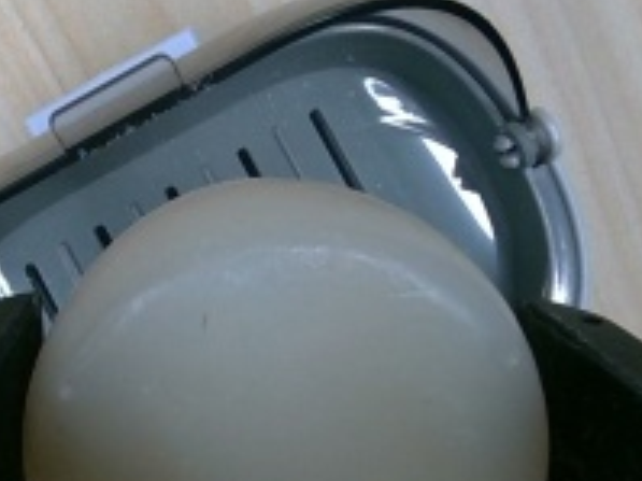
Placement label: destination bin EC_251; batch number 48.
> Which is the more faraway one, the spot seen at [433, 121] or the spot at [640, 37]?
The spot at [640, 37]
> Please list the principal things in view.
In view are a smooth rounded object, a slotted container with a handle, two dark gripper fingers and a pale wooden surface.
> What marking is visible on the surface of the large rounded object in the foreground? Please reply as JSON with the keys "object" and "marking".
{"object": "large rounded object", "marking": "a short, thin dark line"}
> The spot at [543, 172] closer than 30cm to the lens? Return a boolean.
True
> How far away does the smooth cream ball seen at [288, 430] sit from the point where this was shot?
7.2cm
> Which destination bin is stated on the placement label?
The destination bin stated on the label is EC_251.
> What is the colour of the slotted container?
The slotted container is grey.
